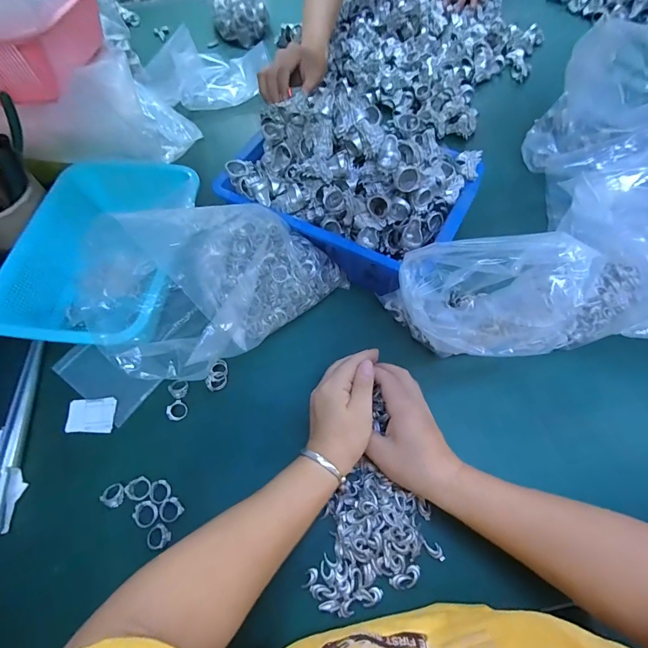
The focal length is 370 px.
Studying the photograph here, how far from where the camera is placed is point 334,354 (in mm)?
483

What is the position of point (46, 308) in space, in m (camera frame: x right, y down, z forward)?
(-0.333, -0.019, 0.443)

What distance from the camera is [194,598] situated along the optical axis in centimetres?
25.4

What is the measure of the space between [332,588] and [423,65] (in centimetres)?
76.8

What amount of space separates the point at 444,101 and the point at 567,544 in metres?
0.65

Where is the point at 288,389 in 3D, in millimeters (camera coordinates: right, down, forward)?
(-45, 82, 466)

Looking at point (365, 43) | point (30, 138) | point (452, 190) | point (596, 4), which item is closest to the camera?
point (452, 190)

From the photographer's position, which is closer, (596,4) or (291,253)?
(291,253)

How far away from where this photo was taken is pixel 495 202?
59.8cm

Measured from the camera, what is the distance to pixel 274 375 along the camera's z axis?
466mm

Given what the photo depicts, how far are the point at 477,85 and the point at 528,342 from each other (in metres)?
0.53

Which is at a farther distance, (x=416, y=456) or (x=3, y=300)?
(x=3, y=300)

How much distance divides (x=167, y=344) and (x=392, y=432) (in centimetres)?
22.7

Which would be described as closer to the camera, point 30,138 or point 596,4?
point 30,138

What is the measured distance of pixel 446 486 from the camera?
0.32 m

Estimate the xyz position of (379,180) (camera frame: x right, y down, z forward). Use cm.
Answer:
(6.5, -16.8, 43.3)

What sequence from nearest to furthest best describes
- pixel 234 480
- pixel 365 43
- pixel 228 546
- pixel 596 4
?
pixel 228 546 < pixel 234 480 < pixel 365 43 < pixel 596 4

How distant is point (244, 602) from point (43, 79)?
2.029 ft

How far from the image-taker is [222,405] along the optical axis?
42.9 cm

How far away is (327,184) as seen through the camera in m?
0.43

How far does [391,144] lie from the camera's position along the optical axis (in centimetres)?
41.3

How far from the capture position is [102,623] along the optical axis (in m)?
0.23

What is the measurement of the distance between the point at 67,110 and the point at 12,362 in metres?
0.33
